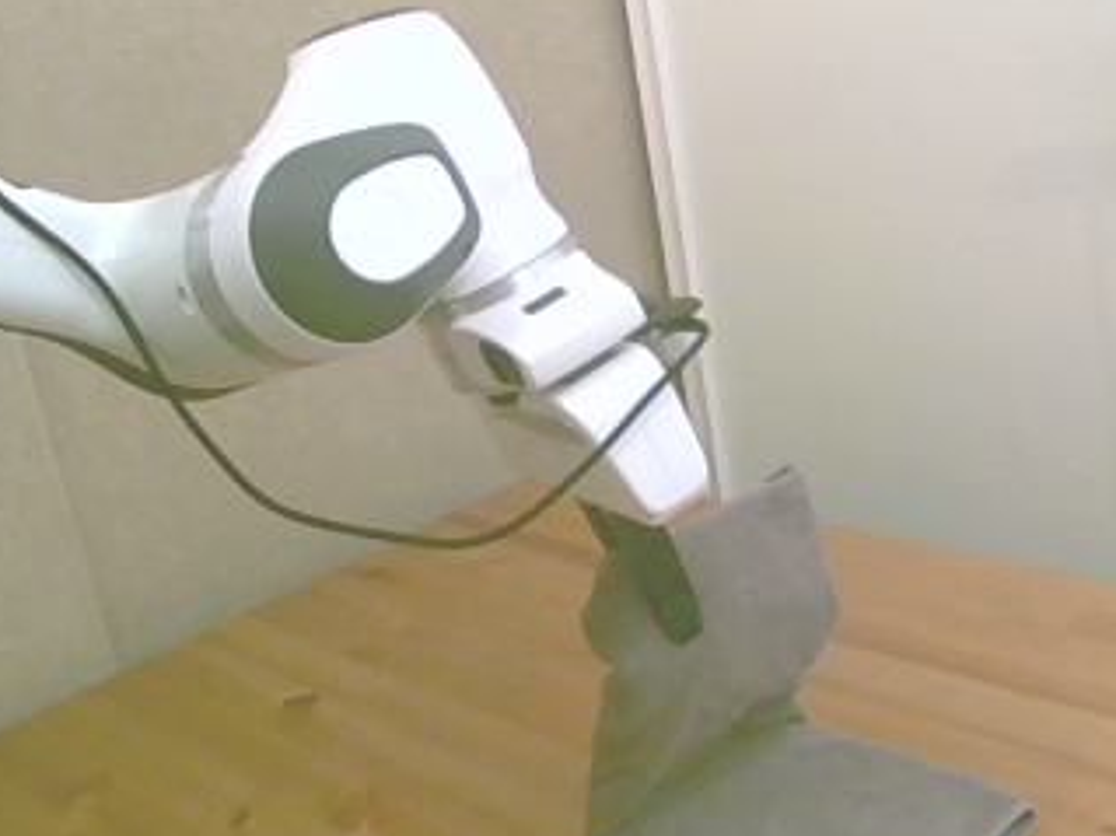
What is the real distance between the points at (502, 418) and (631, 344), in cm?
14.9
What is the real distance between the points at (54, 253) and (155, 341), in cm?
5.5
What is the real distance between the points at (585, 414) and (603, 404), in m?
0.009
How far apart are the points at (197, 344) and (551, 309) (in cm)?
15.2
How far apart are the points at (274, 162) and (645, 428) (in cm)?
19.3
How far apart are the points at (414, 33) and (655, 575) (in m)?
0.296
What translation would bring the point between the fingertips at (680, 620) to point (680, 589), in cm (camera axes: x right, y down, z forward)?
0.1, -1.9, -1.3
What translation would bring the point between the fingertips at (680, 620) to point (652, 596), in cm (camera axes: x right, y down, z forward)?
-1.3, -1.8, -2.2
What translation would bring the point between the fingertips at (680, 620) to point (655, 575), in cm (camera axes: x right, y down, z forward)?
-1.1, -2.9, -2.4
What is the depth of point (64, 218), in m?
0.599
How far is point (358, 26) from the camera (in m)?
0.613
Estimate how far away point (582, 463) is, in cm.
66.6
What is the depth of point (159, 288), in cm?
59.3
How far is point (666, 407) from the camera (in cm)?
62.5
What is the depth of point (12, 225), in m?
0.577
